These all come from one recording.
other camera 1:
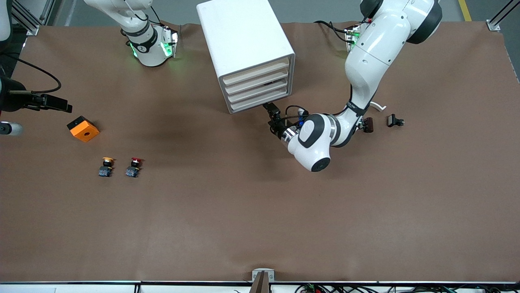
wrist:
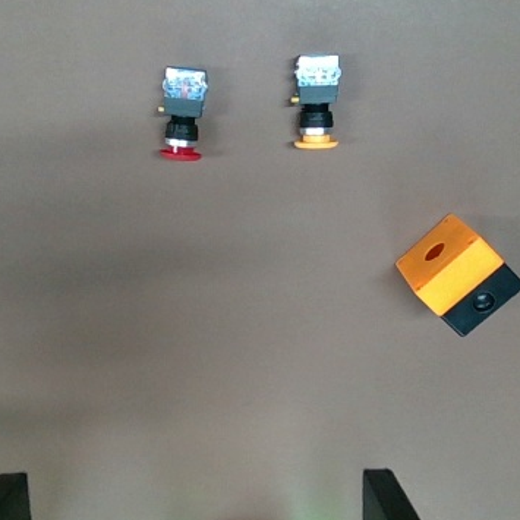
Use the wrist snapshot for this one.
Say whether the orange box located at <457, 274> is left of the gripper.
No
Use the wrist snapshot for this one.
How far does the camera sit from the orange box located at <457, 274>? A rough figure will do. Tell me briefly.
Estimated at 0.48 m.
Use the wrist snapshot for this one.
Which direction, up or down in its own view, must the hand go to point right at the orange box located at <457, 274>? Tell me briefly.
Shift up, then it points at the orange box located at <457, 274>.
